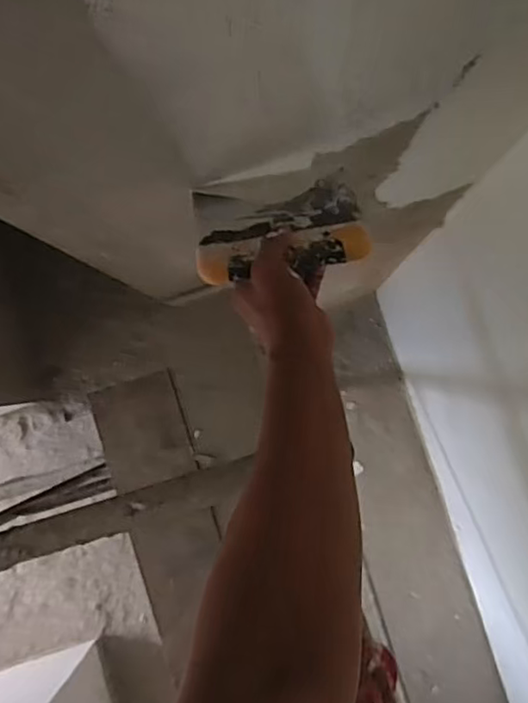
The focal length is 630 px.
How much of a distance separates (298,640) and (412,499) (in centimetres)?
219.5

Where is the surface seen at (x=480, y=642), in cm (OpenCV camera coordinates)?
(80.7, 108.3, 239.0)

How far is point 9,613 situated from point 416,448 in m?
1.718

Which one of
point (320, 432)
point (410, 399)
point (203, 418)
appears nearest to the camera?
point (320, 432)

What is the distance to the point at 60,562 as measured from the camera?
2521 millimetres

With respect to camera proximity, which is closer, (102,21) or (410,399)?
(102,21)

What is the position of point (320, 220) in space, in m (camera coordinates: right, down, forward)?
(0.050, -0.116, 0.552)

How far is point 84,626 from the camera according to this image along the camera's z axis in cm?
248.2

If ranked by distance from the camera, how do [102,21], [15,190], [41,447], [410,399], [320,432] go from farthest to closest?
[41,447] > [410,399] > [15,190] > [320,432] > [102,21]

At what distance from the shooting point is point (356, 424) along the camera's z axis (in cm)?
243.8

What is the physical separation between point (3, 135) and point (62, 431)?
2.266 metres

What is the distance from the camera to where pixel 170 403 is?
1100mm

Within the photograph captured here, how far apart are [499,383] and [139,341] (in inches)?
65.57

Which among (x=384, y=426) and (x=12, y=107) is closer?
(x=12, y=107)

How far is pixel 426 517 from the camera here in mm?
2406

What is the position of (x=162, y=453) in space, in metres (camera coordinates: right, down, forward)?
(-0.176, 0.177, 1.108)

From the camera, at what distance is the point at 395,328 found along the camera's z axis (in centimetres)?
222.9

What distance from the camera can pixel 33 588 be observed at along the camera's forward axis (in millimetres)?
2516

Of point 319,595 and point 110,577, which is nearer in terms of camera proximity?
point 319,595

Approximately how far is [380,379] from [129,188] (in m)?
1.954

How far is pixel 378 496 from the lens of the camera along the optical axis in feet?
8.099

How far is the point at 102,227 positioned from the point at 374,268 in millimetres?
1344

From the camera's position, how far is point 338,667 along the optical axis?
1.103 feet
